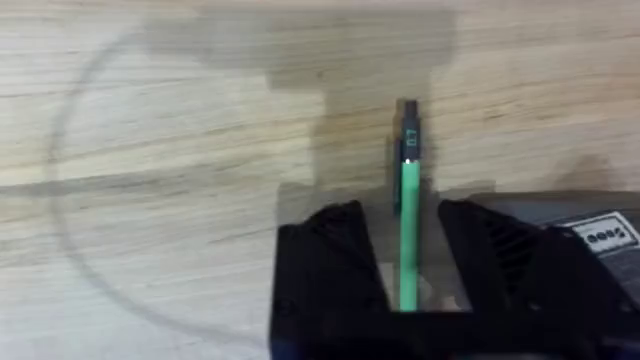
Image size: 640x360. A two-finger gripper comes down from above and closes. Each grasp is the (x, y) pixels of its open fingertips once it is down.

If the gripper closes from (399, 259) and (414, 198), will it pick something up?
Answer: No

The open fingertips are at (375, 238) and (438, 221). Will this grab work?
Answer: Yes

